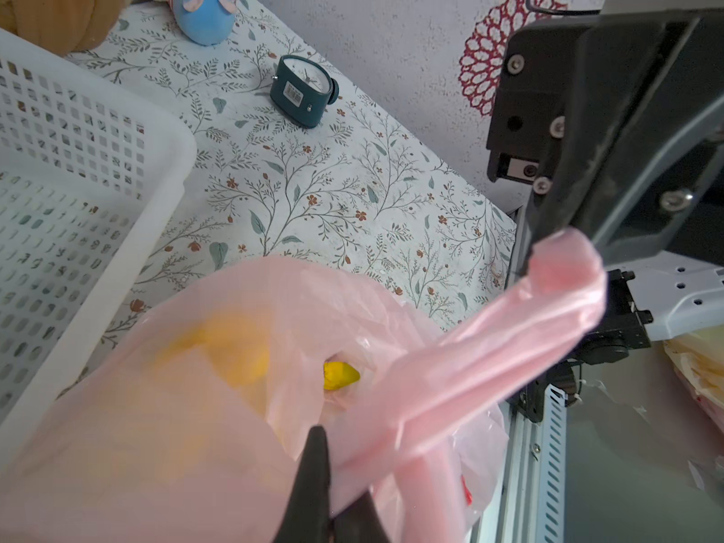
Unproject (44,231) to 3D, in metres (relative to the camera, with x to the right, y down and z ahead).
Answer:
(-0.283, -0.034, 0.246)

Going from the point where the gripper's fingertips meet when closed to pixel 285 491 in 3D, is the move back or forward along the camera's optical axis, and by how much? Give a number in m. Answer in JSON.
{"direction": "forward", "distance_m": 0.108}

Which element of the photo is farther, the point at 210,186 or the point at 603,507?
the point at 603,507

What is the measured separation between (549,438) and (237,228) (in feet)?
1.521

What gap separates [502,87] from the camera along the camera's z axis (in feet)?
0.447

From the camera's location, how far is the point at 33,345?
211mm

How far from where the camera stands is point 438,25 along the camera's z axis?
21.10 inches

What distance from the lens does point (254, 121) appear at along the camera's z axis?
41.3 centimetres

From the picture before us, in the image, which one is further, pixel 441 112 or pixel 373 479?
pixel 441 112

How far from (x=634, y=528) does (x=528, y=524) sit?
0.178m

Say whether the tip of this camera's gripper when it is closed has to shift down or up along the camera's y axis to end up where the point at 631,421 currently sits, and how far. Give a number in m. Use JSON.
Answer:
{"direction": "down", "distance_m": 0.164}

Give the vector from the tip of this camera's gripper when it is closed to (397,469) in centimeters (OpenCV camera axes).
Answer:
(1.7, -0.2, -1.6)

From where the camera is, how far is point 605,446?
454 millimetres

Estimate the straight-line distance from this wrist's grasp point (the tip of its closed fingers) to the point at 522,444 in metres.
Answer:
0.393

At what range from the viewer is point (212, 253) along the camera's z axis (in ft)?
1.012

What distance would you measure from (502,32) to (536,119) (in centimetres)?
50.0

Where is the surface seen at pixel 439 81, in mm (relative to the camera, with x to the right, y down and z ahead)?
(144, -339, 588)

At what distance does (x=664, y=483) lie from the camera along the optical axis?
47.5 centimetres

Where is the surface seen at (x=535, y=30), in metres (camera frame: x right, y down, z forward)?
(0.066, -0.087, 0.122)

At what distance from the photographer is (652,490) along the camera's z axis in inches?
18.04

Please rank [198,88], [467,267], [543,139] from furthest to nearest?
[467,267]
[198,88]
[543,139]

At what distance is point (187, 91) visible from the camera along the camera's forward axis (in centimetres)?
38.2

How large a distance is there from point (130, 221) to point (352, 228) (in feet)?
0.828

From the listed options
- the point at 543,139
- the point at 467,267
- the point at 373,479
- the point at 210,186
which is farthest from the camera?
the point at 467,267

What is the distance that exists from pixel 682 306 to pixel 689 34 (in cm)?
36.1

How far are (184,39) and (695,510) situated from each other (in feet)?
3.185

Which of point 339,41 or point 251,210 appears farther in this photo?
point 339,41
